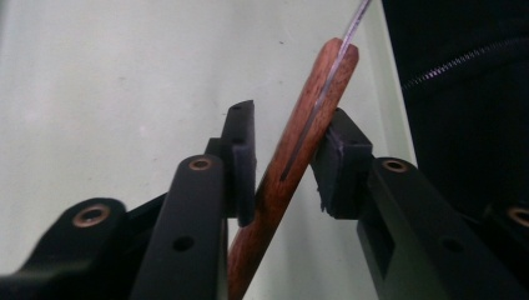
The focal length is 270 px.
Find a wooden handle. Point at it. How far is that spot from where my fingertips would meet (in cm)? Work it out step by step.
Where the fingertips would meet: at (276, 138), depth ≈ 10.8 cm
Wooden handle: at (276, 190), depth ≈ 9.1 cm
Ahead = object depth - fingertip depth = 9.1 - 10.8 = -1.7 cm
Right of the fingertips ≈ -0.1 cm
Down from the fingertips ≈ 1.8 cm
Total distance = sqrt(ahead^2 + right^2 + down^2) = sqrt((-1.7)^2 + (-0.1)^2 + 1.8^2) = 2.5 cm
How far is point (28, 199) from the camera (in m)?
0.16
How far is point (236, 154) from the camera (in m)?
0.08
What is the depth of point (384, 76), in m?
0.17
